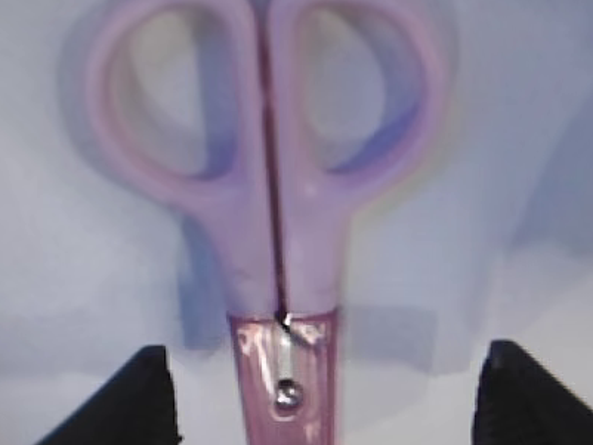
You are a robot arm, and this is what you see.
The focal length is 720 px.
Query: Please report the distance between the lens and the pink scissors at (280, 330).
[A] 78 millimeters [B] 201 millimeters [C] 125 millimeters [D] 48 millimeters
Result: C
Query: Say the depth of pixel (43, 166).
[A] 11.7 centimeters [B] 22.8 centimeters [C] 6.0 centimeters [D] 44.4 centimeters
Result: A
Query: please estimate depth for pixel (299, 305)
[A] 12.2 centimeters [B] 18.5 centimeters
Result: A
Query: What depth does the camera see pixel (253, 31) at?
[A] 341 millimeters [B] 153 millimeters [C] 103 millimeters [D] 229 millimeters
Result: C
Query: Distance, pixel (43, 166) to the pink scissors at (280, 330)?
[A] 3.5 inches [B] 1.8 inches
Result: B
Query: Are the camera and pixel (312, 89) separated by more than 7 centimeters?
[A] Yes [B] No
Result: A
